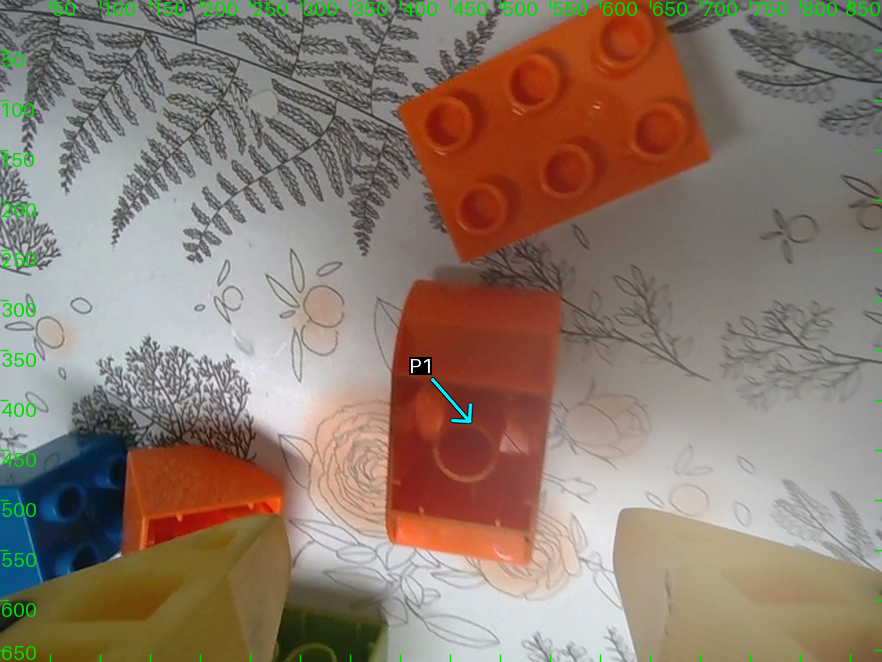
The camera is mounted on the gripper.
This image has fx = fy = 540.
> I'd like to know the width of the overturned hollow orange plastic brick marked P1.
0.03 meters
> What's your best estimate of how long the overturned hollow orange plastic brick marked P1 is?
0.06 meters
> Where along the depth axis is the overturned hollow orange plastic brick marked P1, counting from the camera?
0.11 meters
